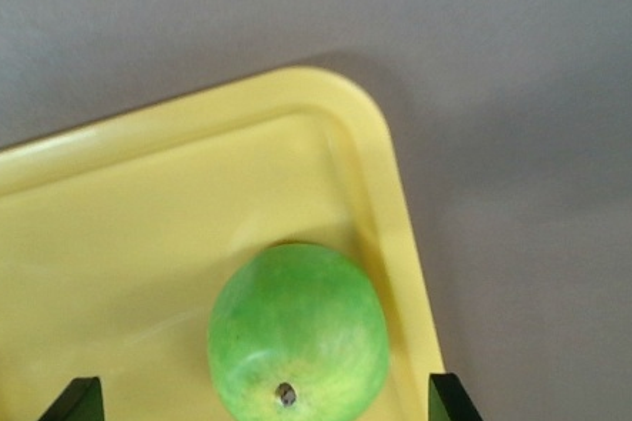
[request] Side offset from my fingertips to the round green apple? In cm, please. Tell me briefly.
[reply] From here, 0.9 centimetres to the right.
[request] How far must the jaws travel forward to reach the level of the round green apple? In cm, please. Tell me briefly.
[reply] 4.6 centimetres more.
